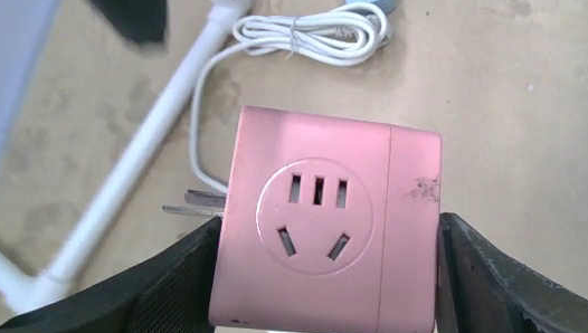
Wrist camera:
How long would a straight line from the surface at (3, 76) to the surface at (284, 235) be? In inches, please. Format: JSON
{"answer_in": 26.5}
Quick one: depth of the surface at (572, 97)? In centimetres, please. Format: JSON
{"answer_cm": 36.6}
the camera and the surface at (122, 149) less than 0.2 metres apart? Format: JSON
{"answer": false}
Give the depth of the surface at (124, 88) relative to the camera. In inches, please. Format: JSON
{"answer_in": 22.9}
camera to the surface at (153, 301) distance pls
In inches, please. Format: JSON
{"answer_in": 3.7}
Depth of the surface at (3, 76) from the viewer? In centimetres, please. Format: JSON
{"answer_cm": 67.2}
